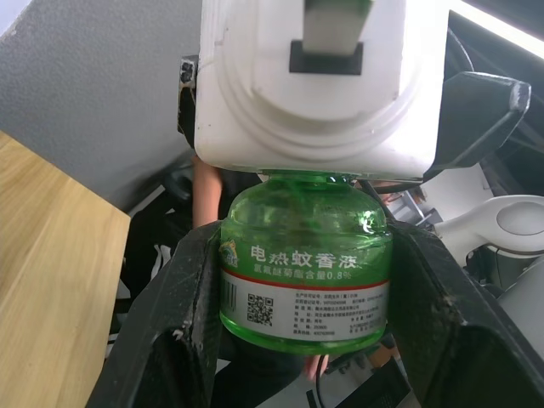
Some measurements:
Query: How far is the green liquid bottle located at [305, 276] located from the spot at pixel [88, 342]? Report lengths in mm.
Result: Roughly 337 millimeters.
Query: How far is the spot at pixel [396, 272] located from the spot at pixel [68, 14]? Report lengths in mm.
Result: Roughly 697 millimeters.
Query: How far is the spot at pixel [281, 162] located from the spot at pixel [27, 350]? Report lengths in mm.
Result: Roughly 317 millimeters.
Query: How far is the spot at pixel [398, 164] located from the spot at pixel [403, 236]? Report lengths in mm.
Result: Roughly 18 millimeters.
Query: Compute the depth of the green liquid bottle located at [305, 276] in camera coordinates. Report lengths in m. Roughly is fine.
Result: The camera is 0.07 meters from the green liquid bottle located at [305, 276].
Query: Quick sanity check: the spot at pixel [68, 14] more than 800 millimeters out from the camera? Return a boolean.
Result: False
